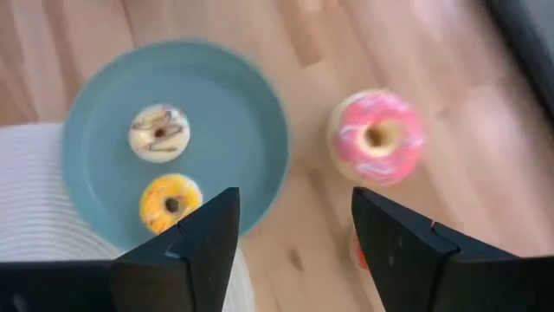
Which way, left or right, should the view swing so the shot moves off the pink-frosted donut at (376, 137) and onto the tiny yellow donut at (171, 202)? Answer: left
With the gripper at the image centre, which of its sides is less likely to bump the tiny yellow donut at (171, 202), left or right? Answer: right
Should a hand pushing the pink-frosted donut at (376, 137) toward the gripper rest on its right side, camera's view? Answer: yes
